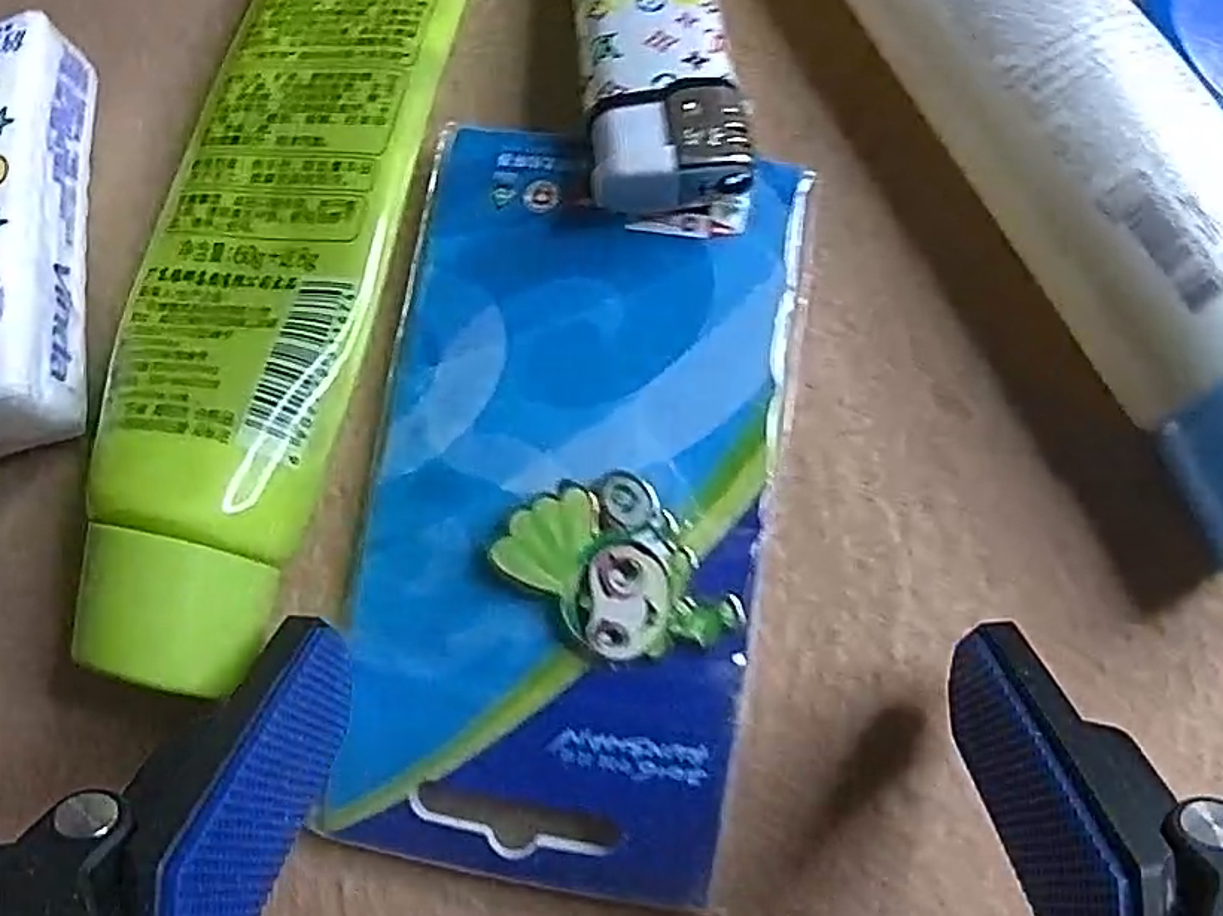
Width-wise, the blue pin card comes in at 5.4 centimeters.
